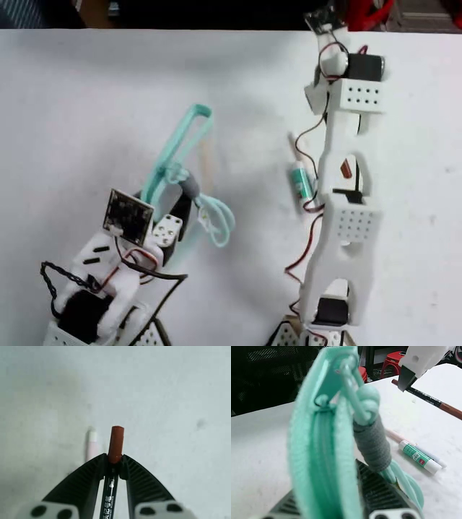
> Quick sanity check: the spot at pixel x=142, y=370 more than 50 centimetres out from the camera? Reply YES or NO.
NO.
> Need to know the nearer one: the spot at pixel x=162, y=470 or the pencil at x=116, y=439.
pencil at x=116, y=439
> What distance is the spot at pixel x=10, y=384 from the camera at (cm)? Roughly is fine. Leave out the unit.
23
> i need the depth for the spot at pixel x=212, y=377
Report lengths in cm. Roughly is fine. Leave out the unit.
29
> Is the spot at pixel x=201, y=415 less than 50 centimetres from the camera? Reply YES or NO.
YES.
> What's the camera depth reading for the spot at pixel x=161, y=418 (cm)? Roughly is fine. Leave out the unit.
28
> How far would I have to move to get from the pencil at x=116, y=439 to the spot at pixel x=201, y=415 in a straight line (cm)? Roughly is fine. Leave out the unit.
23
